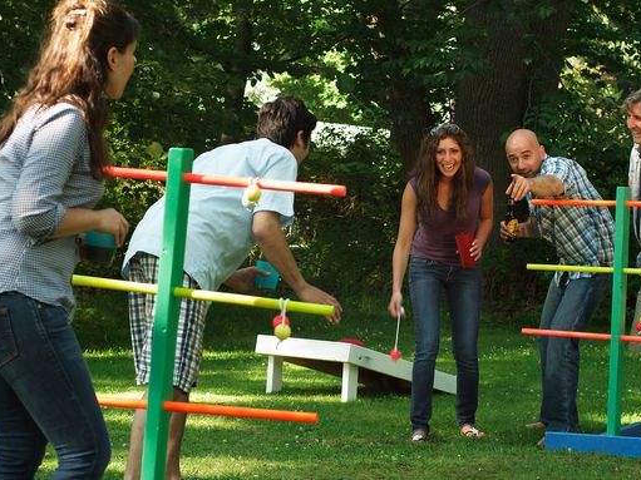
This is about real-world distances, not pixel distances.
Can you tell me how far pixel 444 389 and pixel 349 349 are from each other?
859 mm

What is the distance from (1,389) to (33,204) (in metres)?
0.52

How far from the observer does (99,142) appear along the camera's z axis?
349 cm

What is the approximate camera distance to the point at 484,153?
1599 cm

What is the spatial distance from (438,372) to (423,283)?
2503mm

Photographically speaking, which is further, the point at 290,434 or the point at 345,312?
the point at 345,312

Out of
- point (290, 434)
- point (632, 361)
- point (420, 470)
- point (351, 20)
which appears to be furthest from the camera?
point (351, 20)

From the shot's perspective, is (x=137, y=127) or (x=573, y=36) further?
(x=573, y=36)

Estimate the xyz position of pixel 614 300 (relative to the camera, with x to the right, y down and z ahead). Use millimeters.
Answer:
(1524, 313, 7120)

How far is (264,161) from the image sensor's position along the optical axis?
201 inches

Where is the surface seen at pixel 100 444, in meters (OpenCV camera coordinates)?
(-0.55, 0.51, 3.45)

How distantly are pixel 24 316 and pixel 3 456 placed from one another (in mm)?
461

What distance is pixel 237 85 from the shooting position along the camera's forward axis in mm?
14529

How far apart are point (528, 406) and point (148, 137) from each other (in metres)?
6.30

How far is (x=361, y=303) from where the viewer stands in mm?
17619

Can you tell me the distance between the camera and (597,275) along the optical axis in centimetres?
731

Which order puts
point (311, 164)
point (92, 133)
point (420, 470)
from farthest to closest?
point (311, 164) > point (420, 470) > point (92, 133)

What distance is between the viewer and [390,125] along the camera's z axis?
18535mm

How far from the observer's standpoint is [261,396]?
376 inches

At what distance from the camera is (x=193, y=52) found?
15052 millimetres

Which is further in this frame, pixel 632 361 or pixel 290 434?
pixel 632 361

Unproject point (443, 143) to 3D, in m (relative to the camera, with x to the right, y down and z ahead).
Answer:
(0.64, -0.51, 7.20)

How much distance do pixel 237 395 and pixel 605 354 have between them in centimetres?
453
